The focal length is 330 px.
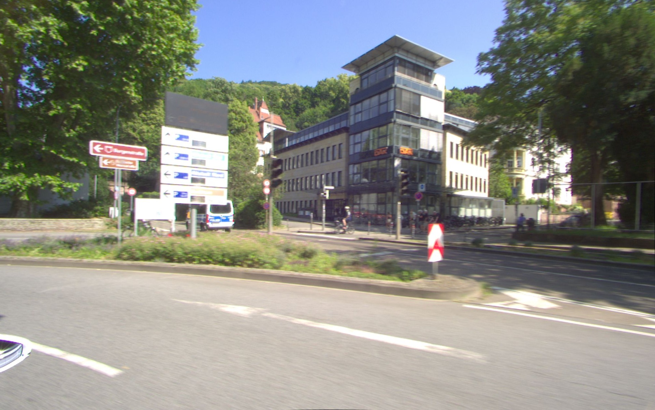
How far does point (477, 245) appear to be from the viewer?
48.3 feet

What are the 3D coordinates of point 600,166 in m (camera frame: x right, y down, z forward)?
(20.51, -3.22, 25.19)

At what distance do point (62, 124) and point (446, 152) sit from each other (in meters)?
36.0

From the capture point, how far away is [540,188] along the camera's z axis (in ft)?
67.2

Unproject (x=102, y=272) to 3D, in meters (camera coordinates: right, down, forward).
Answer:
(-5.52, 1.44, 8.22)

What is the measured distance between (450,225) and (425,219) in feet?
16.8

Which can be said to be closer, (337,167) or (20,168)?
(20,168)

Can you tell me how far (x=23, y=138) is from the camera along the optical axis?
22.3 meters

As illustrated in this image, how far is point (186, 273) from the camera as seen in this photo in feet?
27.1

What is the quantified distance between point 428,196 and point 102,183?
55854 millimetres

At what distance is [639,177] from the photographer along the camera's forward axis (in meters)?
18.2

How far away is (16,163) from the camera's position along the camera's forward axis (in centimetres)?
2262

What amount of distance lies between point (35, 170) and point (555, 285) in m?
30.9

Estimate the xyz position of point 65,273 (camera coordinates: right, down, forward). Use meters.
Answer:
(-6.26, 1.42, 7.99)

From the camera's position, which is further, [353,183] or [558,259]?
[353,183]

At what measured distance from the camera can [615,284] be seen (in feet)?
25.4

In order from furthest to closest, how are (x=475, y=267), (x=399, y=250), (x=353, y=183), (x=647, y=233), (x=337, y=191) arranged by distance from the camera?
(x=337, y=191) → (x=353, y=183) → (x=647, y=233) → (x=399, y=250) → (x=475, y=267)

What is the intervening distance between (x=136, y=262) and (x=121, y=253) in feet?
3.42

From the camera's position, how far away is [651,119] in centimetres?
1634

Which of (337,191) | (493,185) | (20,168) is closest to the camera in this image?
(20,168)

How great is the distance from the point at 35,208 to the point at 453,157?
1579 inches

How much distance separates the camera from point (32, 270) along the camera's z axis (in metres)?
8.34

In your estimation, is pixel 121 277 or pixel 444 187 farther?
pixel 444 187
